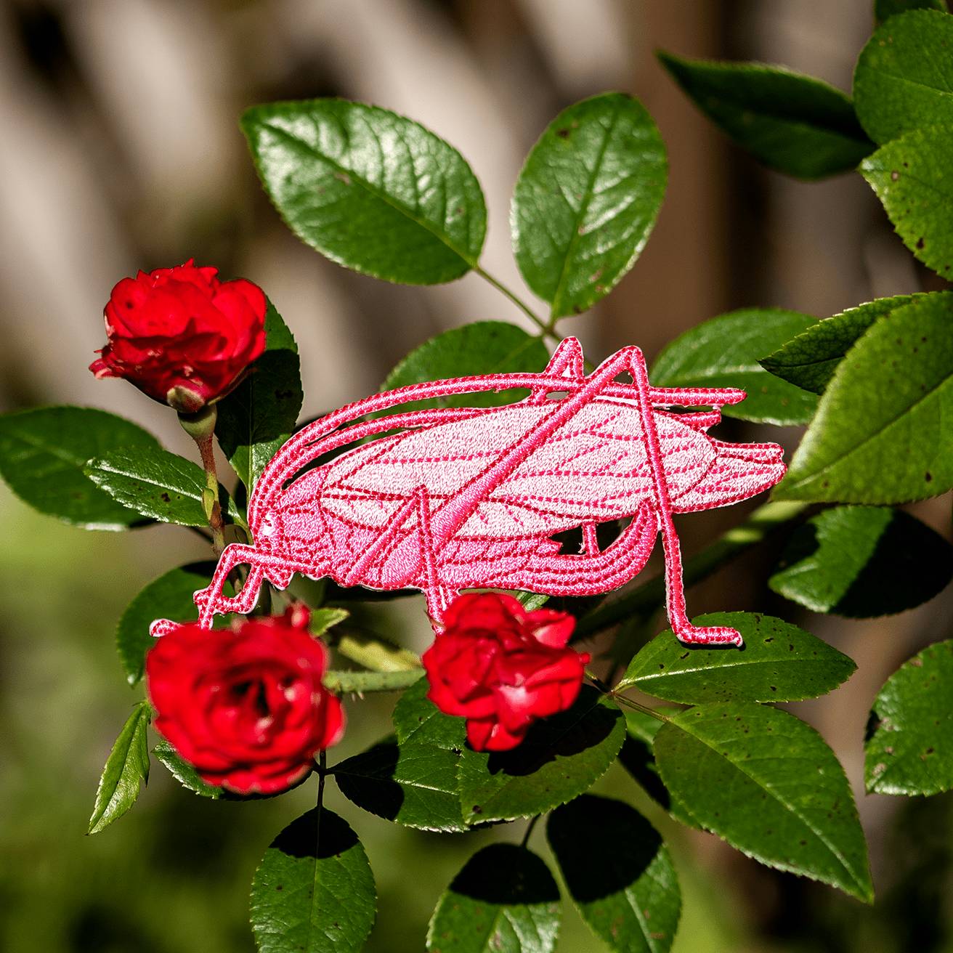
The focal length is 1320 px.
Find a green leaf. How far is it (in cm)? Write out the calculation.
Pixel: (369, 189)
Endpoints: (243, 116), (479, 252)
Span in the image = √((479 − 243)² + (252 − 116)²) = 272 px
Real span ≈ 4.5 cm
Distance = focal length × real span / span in the image = 1320 × 4.5 / 272 = 21.8 cm
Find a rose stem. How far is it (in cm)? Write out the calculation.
Pixel: (204, 444)
Endpoints: (200, 410), (219, 555)
Span in the image = √((219 − 200)² + (555 − 410)²) = 146 px
Real span ≈ 2.0 cm
Distance = focal length × real span / span in the image = 1320 × 2.0 / 146 = 18.1 cm
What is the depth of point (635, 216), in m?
0.220
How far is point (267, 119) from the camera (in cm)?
21.7
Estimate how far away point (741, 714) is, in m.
0.172
